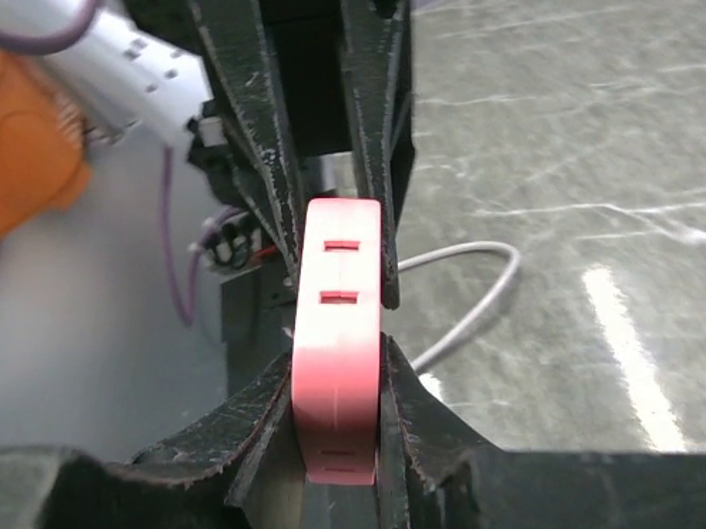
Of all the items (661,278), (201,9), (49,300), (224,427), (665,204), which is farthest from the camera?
(49,300)

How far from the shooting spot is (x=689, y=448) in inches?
12.90

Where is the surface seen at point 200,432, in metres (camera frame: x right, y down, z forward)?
(-0.022, 0.025, 0.082)

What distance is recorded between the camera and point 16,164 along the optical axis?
2.129 ft

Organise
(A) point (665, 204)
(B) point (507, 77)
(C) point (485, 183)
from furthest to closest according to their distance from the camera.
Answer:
(B) point (507, 77) > (C) point (485, 183) > (A) point (665, 204)

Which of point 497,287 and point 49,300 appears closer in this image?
point 497,287

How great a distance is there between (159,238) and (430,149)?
1.014ft

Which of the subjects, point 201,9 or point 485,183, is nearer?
point 201,9

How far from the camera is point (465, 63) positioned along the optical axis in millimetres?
579

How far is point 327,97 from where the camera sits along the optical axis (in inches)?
7.70

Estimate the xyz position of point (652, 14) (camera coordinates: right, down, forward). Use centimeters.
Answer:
(27.6, -23.0, 51.5)

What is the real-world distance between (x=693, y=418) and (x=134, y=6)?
0.39 m

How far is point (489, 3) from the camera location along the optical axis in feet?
2.02

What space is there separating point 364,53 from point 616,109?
0.40m

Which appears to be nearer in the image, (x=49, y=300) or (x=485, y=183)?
(x=485, y=183)

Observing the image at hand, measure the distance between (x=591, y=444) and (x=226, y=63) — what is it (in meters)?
0.32

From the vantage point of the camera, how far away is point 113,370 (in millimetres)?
547

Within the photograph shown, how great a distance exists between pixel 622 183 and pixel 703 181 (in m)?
0.06

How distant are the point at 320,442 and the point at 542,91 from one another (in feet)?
1.64

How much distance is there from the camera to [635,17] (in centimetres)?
52.3

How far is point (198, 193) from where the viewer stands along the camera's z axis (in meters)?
0.63

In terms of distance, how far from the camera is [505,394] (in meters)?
0.39

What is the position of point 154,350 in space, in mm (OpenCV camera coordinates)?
(-190, 82, 538)
